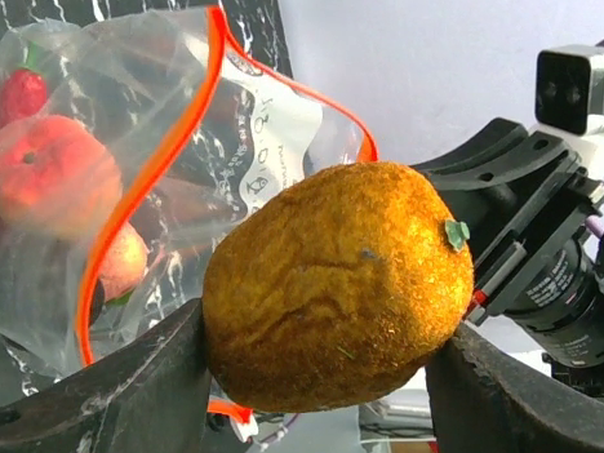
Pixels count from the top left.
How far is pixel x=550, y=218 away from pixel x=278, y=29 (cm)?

Straight line: 60.5 cm.

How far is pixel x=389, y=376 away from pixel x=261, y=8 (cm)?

Straight line: 71.0 cm.

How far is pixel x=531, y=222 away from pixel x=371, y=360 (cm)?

Straight line: 18.1 cm.

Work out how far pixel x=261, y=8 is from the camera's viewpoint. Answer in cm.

Maybe 74.2 cm.

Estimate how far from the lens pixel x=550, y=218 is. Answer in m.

Its depth is about 0.260 m.

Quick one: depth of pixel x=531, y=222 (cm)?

About 26.1 cm from the camera.

